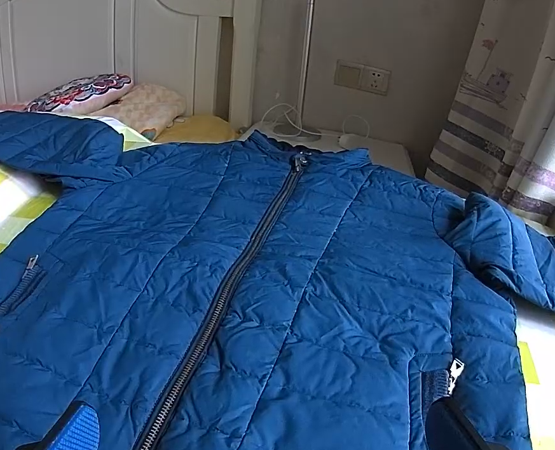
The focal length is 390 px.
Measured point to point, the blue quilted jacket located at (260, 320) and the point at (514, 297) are 31 centimeters apart.
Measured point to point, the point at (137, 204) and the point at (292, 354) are 28 centimeters apart.
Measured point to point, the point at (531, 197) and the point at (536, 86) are 27 centimeters apart.
